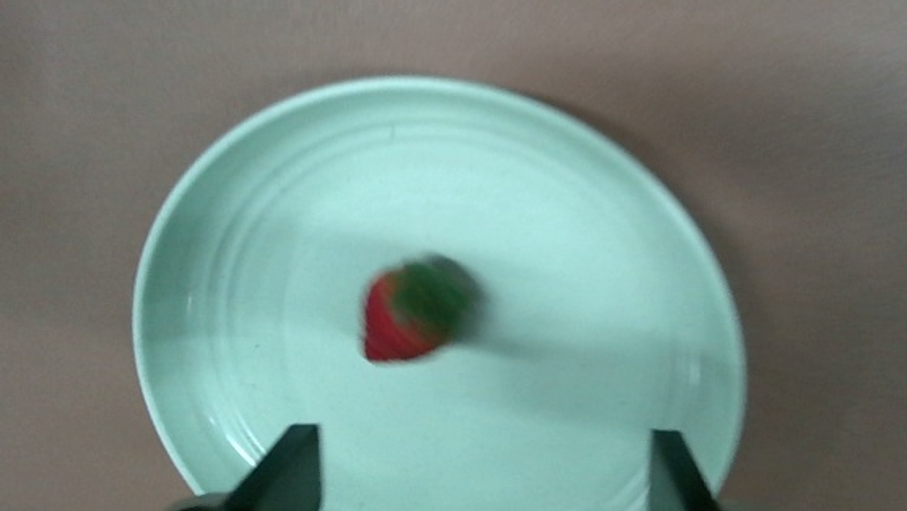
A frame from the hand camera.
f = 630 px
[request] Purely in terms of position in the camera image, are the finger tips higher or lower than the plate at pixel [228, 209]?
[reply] Lower
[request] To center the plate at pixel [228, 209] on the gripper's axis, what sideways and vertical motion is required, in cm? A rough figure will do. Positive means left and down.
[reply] (9, -7)
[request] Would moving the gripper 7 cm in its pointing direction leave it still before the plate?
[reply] No
